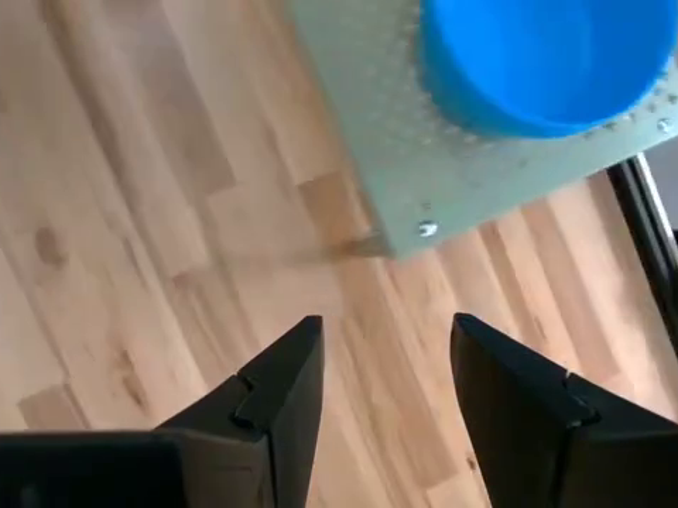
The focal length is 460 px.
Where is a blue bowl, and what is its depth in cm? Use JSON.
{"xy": [543, 65], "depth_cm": 25.4}
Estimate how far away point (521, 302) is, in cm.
41.7
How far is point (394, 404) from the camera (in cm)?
39.7
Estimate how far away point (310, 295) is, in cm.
38.5
